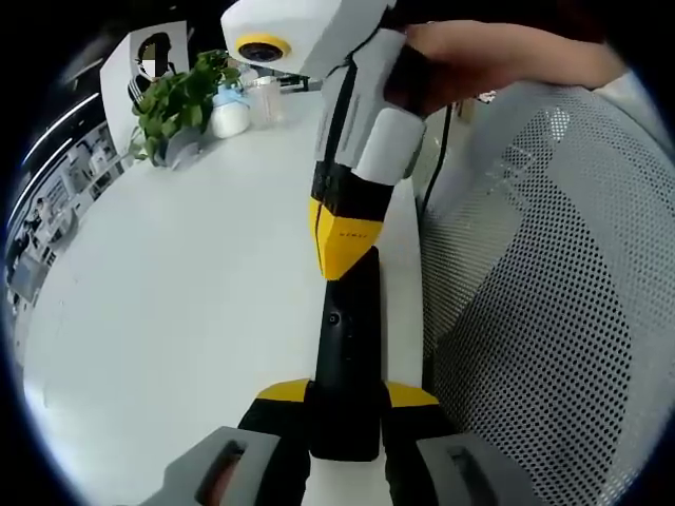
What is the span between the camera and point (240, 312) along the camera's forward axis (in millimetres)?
160

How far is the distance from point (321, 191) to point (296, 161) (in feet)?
0.824

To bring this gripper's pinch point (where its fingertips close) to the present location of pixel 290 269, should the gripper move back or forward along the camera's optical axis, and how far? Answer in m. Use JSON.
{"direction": "forward", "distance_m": 0.061}

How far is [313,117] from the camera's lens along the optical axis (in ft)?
1.672

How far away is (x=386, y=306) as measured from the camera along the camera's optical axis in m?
0.159

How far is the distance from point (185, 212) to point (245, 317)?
21.5 cm

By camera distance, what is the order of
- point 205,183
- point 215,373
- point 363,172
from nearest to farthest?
1. point 363,172
2. point 215,373
3. point 205,183

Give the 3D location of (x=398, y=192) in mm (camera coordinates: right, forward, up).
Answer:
(59, 252, 94)

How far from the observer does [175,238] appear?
0.214 meters

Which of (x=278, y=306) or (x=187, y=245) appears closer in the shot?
(x=278, y=306)

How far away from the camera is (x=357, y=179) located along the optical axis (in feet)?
0.274

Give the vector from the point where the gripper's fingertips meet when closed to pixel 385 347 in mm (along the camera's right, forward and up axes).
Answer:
(27, 17, 0)

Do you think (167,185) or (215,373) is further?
(167,185)

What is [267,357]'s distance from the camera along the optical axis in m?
0.139

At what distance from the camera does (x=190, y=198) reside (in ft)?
0.884

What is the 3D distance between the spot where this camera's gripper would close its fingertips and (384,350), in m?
0.030

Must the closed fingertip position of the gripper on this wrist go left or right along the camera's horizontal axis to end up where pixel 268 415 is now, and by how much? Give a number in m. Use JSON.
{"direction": "left", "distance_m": 0.029}

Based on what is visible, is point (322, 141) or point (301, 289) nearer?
point (322, 141)

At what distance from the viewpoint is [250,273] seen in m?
0.183

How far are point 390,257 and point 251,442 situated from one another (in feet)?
0.541

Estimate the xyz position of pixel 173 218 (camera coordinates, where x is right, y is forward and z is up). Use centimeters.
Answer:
(-25.2, 24.1, 7.5)

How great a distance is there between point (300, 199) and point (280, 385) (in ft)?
0.679

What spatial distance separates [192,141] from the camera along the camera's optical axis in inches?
13.97

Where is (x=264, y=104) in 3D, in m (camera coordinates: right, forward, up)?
(-0.203, 0.395, 0.397)

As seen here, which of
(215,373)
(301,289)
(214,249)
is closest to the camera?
(215,373)

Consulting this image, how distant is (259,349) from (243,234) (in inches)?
5.00

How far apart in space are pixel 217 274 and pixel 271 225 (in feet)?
0.252
